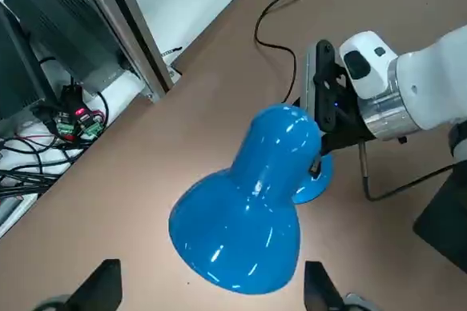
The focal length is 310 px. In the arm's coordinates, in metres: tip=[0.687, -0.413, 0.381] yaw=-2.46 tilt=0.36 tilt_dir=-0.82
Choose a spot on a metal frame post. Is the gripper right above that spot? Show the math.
Metal frame post: at (125, 32)
Where the gripper would land: (223, 257)
Offset right in the picture ≈ -0.134 m
Offset up in the picture ≈ 0.267 m
Picture right, in the arm's axes = (cos(yaw), sin(yaw)) = (cos(-2.46), sin(-2.46)) = (-0.777, -0.630)
Picture up, in the arm's axes = (-sin(yaw), cos(yaw)) = (0.630, -0.777)
Move = offset right × picture right + offset up × picture up = -0.134 × (-0.777, -0.630) + 0.267 × (0.630, -0.777) = (0.272, -0.123) m
New position = tip + move = (0.687, -0.413) + (0.272, -0.123) = (0.959, -0.536) m
Length of the move = √(0.272² + (-0.123)²) = 0.299 m
Lined up (within 0.02 m)? 0.299 ≥ 0.02, so no
